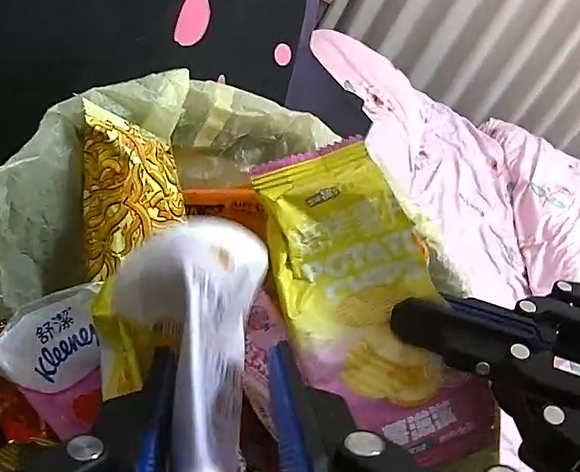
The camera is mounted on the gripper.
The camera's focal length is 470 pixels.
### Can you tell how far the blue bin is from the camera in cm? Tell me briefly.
There isn't a blue bin in this view.

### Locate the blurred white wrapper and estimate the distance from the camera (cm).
<202, 309>, 10.6 cm

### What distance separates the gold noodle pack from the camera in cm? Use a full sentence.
The distance from the camera to the gold noodle pack is 14.9 cm.

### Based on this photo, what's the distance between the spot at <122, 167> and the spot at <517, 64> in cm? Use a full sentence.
The actual distance between the spot at <122, 167> and the spot at <517, 64> is close to 191.6 cm.

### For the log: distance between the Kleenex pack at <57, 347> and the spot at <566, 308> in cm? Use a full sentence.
The distance from the Kleenex pack at <57, 347> to the spot at <566, 308> is 17.9 cm.

